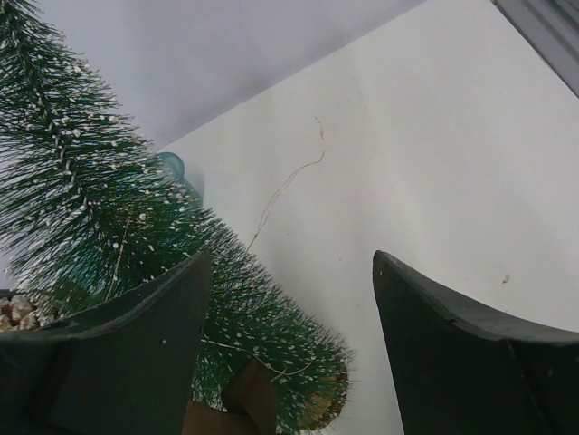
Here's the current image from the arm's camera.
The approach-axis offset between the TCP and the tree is 9 mm.
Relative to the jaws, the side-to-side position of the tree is 80 mm to the left.
